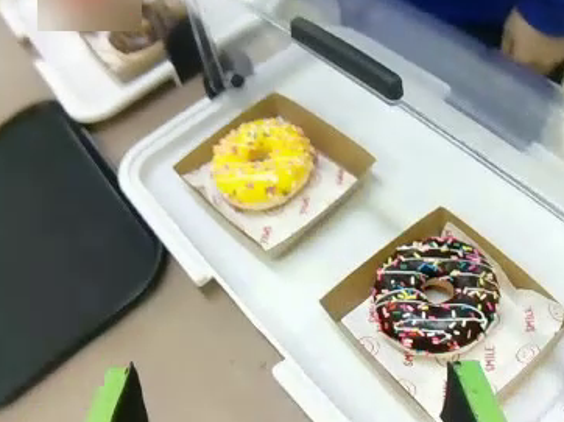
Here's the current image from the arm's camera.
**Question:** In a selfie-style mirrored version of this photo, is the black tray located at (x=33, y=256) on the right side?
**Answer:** yes

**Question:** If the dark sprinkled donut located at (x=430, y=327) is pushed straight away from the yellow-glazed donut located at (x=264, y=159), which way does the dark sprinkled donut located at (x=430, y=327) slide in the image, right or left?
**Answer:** right

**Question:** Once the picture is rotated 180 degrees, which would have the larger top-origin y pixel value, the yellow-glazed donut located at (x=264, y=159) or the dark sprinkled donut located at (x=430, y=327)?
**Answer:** the yellow-glazed donut

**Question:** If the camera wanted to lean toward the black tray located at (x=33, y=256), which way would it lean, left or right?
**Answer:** left

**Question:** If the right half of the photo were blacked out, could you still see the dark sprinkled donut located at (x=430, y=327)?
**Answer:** no

